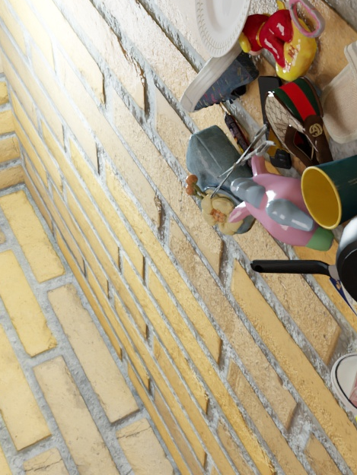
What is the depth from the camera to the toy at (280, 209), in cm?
99.7
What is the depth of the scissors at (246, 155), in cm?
102.6
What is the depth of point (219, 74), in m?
1.114
